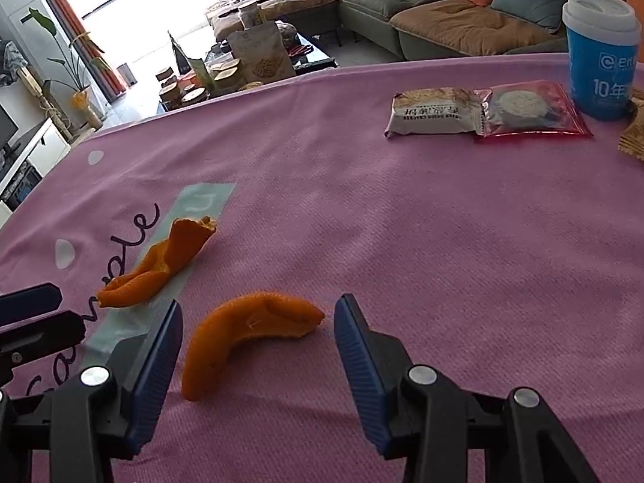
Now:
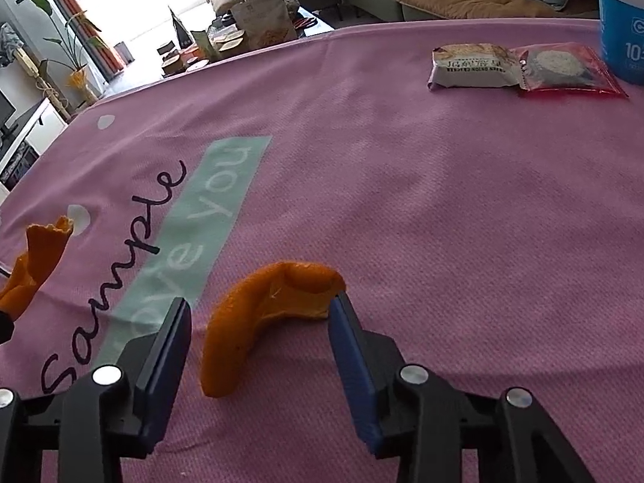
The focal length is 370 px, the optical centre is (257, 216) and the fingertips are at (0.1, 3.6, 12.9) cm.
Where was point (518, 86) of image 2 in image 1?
[475, 132]
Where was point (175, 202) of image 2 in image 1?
[147, 244]
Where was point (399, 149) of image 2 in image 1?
[347, 201]
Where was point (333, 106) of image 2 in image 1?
[294, 154]
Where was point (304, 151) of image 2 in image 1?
[262, 200]
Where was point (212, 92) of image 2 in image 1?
[191, 135]
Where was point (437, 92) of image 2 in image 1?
[393, 140]
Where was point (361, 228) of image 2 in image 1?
[301, 278]
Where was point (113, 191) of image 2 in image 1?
[95, 229]
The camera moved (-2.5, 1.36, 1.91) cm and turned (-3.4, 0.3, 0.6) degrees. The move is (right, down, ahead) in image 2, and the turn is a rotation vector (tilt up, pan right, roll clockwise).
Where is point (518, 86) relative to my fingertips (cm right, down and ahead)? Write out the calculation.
Same point in image 1: (475, 132)
Lens distortion: too large to triangulate
Depth by eye ≈ 17.0 cm
Right of the camera ≈ 15.6 cm
Down from the camera ≈ -7.8 cm
From the fingertips = (right, down, depth) - fingertips = (15.6, -7.8, 17.0) - (0.1, 3.6, 12.9) = (15.5, -11.4, 4.1) cm
Is that point where the fingertips would close? no
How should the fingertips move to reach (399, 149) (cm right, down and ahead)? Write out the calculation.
Same point in image 1: (347, 201)
Lens distortion: too large to triangulate
Depth by eye ≈ 17.6 cm
Right of the camera ≈ 7.2 cm
Down from the camera ≈ -3.4 cm
From the fingertips = (right, down, depth) - fingertips = (7.2, -3.4, 17.6) - (0.1, 3.6, 12.9) = (7.1, -7.0, 4.7) cm
Is that point where the fingertips would close? no
